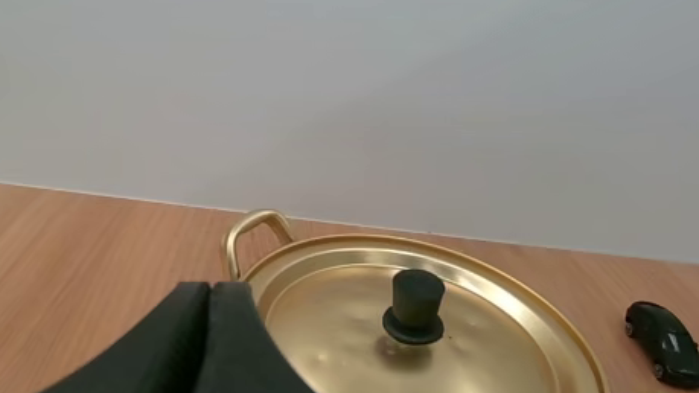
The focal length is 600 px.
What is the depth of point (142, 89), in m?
0.476
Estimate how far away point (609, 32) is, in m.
0.437
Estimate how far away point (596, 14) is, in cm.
43.2
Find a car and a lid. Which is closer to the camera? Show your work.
Car: at (667, 340), depth ≈ 37.5 cm
Lid: at (427, 358), depth ≈ 25.7 cm
Comparison: 25.7 < 37.5
Answer: lid
